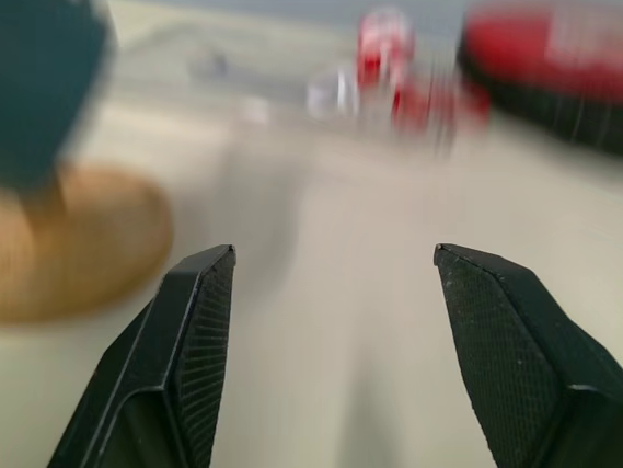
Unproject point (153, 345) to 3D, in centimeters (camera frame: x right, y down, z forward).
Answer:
(-2.3, 1.6, 6.2)

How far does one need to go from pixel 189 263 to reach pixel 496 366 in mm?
58

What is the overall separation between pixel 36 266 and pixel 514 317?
22.0 cm

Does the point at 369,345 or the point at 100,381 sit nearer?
the point at 100,381

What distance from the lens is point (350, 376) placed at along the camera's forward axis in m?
0.177

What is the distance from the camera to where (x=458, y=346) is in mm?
91

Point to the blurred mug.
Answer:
(14, 76)

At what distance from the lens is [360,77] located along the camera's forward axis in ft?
1.353

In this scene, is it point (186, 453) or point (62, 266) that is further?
point (62, 266)

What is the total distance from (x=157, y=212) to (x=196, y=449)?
0.664 feet

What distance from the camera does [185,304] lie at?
68mm

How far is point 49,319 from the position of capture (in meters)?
0.188

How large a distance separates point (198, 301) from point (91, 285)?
16.0cm

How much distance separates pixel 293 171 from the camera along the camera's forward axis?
309mm

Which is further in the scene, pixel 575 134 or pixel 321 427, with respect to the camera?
pixel 575 134

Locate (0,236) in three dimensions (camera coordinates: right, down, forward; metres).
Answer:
(-0.167, 0.001, 0.223)

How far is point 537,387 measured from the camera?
6.2 centimetres

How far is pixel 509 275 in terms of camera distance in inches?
3.00
